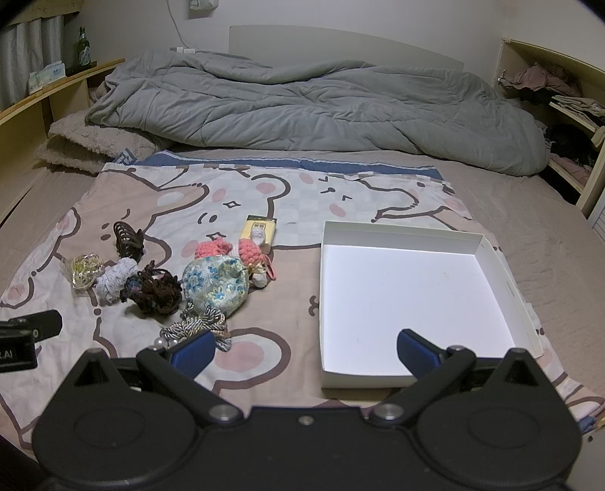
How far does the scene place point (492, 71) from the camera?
40.55 inches

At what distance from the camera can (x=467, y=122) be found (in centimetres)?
88.3

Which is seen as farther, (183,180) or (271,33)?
(271,33)

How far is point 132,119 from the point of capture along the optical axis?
2.108 ft

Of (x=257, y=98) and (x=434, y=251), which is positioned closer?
(x=434, y=251)

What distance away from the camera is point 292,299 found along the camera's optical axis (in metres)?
0.403

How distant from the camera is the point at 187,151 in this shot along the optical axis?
785 mm

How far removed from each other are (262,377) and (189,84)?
0.966 m

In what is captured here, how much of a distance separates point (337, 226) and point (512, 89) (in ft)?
4.756

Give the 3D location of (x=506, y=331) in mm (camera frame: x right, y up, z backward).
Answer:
(320, -111, -365)

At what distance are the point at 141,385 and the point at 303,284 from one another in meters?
0.352

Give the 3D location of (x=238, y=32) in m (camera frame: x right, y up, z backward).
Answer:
(-0.322, 1.045, -0.931)

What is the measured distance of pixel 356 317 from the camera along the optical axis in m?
0.385

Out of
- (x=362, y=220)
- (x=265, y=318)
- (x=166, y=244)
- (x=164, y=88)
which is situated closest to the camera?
(x=265, y=318)

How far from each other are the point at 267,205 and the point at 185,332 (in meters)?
0.330

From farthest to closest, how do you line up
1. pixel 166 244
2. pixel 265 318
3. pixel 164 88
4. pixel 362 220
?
pixel 164 88, pixel 362 220, pixel 166 244, pixel 265 318

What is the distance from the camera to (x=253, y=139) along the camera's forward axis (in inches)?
30.80

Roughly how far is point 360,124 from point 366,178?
0.902ft

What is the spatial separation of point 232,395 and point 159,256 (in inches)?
11.15

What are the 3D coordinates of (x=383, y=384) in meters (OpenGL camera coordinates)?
(0.085, -0.140, -0.292)

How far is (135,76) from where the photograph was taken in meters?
0.705

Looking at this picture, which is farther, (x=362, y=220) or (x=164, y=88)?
(x=164, y=88)

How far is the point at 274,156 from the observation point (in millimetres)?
761
